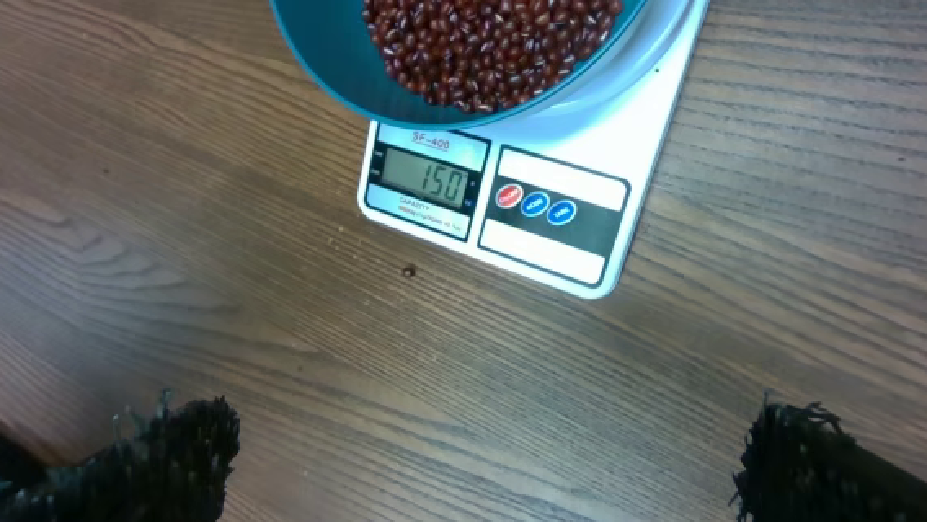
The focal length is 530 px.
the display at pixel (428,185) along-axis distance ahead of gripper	20.2cm
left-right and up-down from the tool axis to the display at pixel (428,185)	Left by 3.8cm and down by 2.4cm
